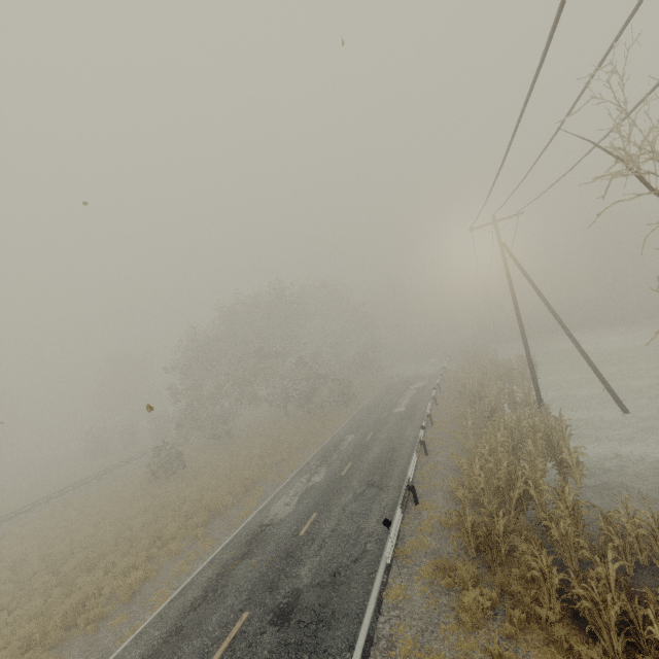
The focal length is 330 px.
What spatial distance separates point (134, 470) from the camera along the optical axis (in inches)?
1228

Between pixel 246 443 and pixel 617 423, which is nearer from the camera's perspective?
pixel 617 423

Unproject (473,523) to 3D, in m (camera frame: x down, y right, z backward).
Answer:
(5.92, 4.38, -10.05)

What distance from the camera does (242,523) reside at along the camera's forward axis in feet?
51.4

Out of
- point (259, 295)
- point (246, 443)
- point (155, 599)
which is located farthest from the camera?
point (259, 295)

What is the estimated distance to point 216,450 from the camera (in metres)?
30.2

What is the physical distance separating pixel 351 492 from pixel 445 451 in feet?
19.7

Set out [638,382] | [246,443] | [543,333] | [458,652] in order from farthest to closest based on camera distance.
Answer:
[543,333] → [246,443] → [638,382] → [458,652]

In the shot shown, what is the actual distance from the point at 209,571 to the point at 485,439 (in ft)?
43.6

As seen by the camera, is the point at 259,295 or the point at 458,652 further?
the point at 259,295

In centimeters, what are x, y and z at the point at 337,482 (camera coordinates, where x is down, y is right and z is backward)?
(787, 40, -1695)

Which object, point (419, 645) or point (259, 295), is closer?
point (419, 645)

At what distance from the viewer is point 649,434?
1523 centimetres

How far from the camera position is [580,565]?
9016 mm

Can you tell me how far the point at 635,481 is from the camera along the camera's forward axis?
12023 mm

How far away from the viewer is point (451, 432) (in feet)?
67.3

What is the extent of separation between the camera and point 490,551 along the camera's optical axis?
924 centimetres

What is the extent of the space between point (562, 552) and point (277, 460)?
60.2 feet

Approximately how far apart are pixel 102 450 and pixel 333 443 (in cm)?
3364

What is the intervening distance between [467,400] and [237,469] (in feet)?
60.0

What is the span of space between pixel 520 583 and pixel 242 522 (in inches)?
465
